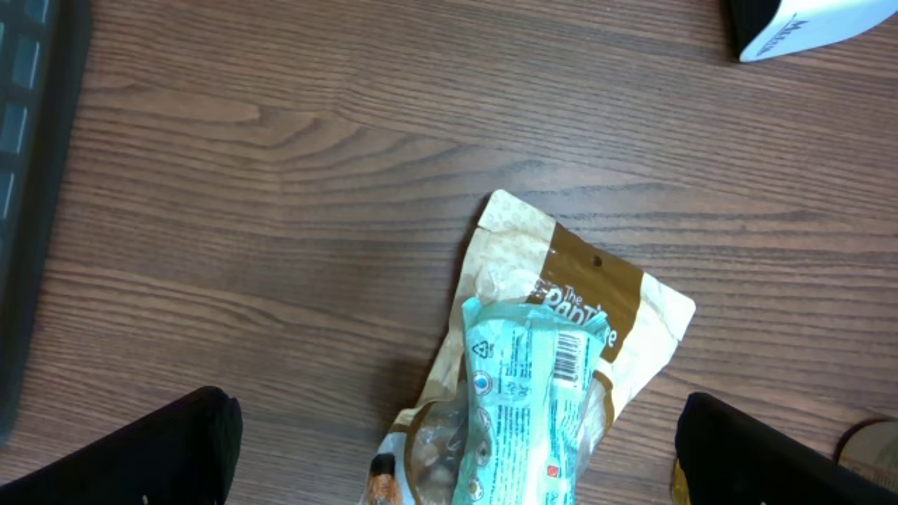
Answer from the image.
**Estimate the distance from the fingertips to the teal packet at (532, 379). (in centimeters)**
The distance separating the teal packet at (532, 379) from the fingertips is 15.4 cm.

